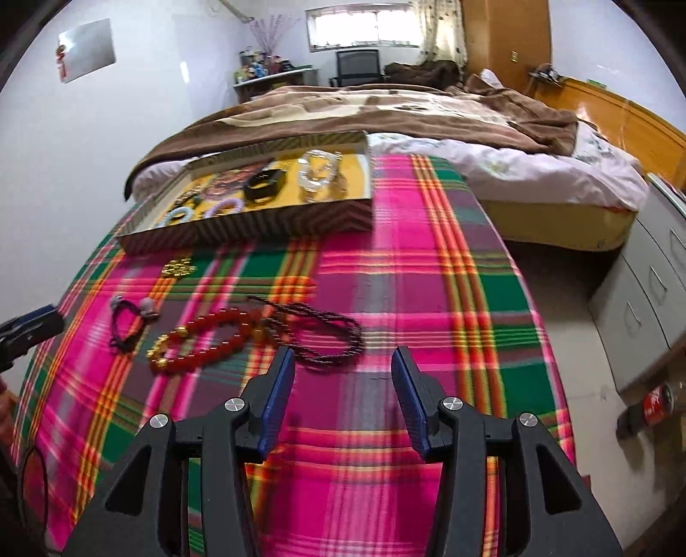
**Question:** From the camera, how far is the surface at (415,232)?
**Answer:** 9.1 inches.

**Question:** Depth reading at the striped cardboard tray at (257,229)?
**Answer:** 9.3 inches.

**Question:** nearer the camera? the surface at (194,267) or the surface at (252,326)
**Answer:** The surface at (252,326).

